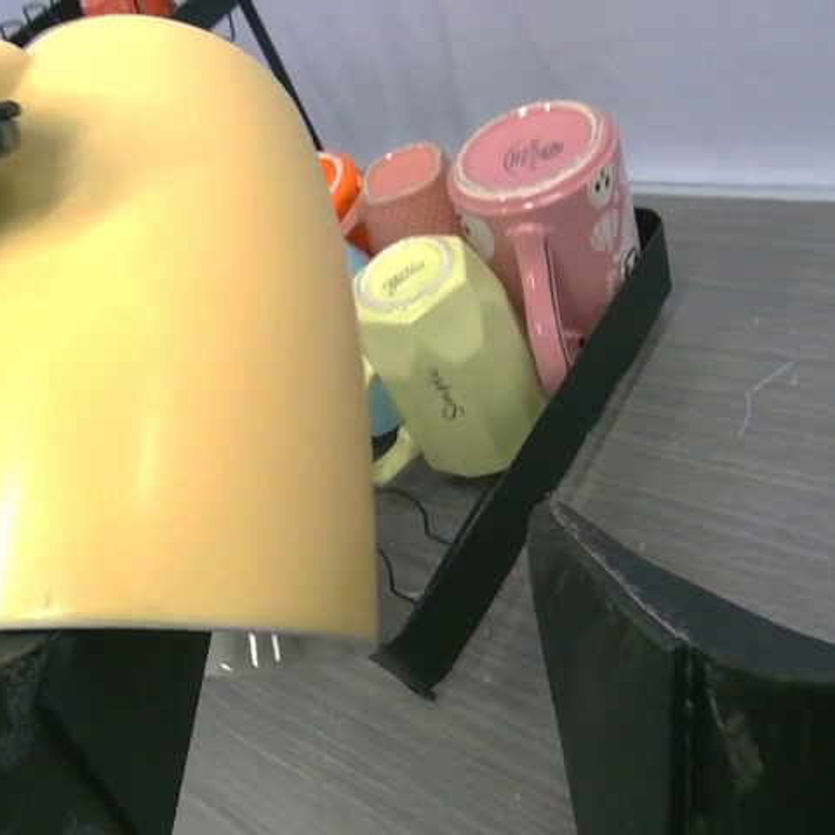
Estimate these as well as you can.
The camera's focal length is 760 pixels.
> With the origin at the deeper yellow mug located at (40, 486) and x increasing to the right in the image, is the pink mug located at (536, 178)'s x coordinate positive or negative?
positive
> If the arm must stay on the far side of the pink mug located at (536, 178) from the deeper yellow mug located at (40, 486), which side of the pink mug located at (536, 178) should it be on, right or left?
right
